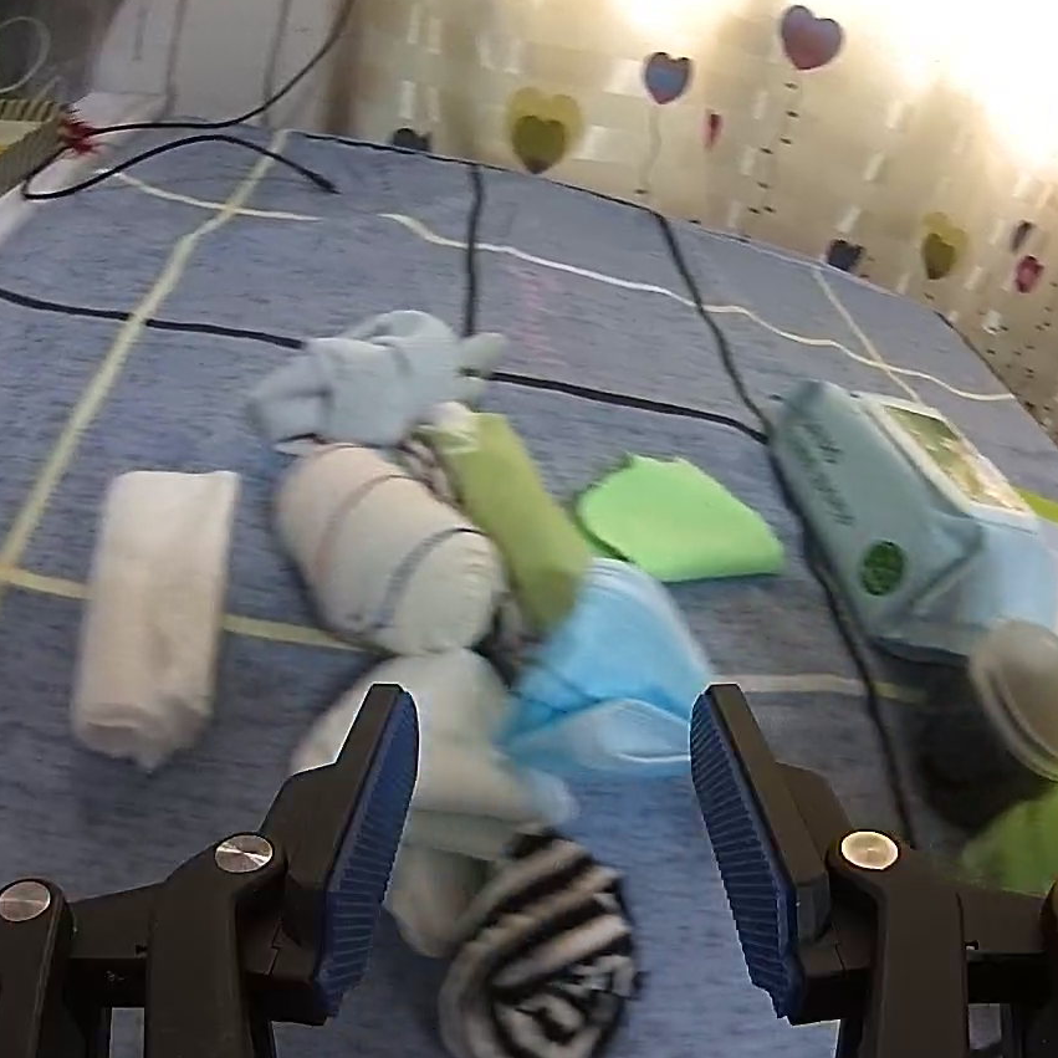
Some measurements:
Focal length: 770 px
Left/right direction to push the white towel @ (148, 655) to the green cloth @ (659, 515): right.
direction to move the white cloth @ (397, 571) to reach the green cloth @ (659, 515), left or right: right
toward the green cloth @ (659, 515), the camera-relative depth direction for the white cloth @ (397, 571): farther
